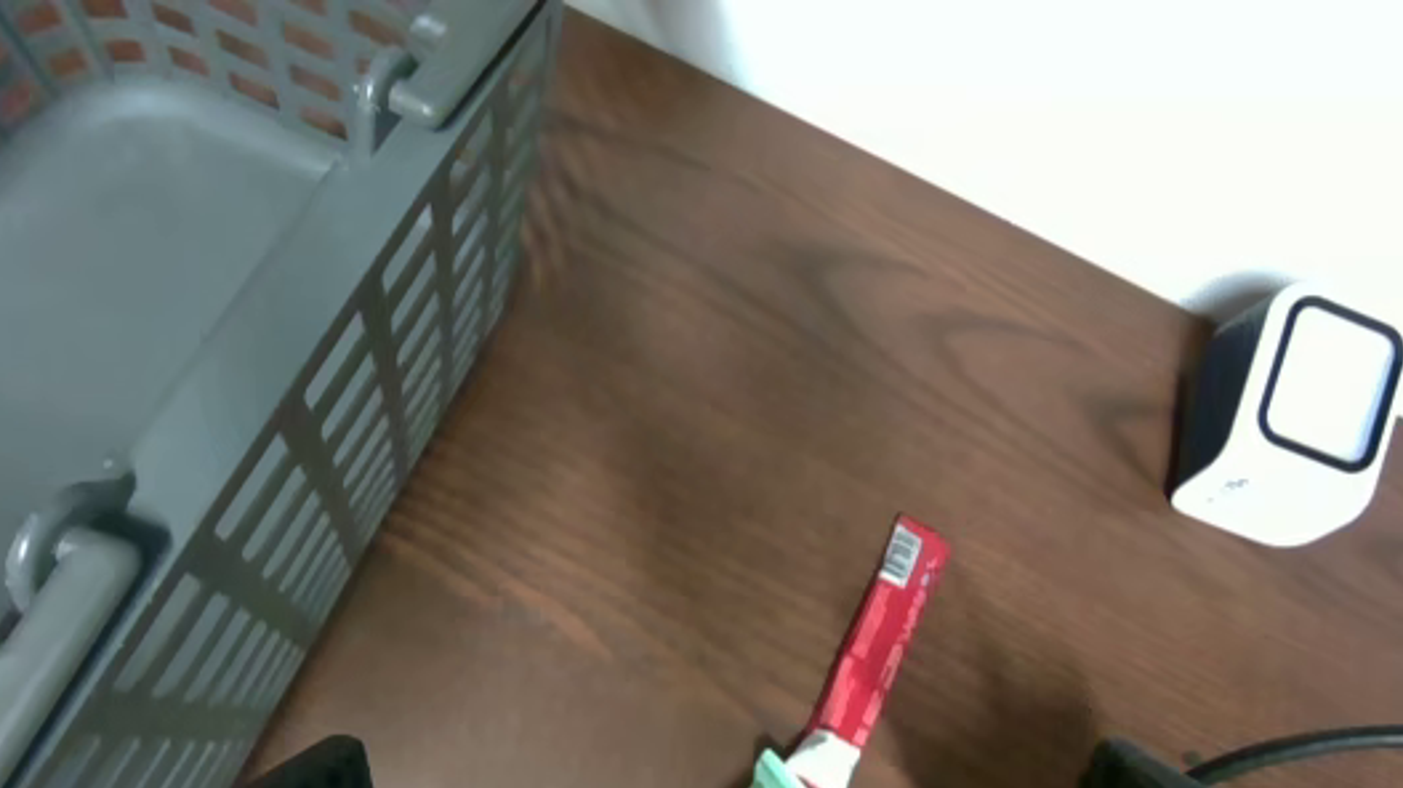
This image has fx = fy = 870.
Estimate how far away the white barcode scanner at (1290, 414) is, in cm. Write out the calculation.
Real span ≈ 13.8 cm
Opposite edges: (1249, 538), (1329, 299)
Span in the image = sqrt((1329 - 1249)^2 + (538 - 299)^2) = 252 px
Depth = focal length * real span / span in the image = 870 * 13.8 / 252 = 47.6 cm
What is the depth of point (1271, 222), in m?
0.480
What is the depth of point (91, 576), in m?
0.122
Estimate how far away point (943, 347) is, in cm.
50.9
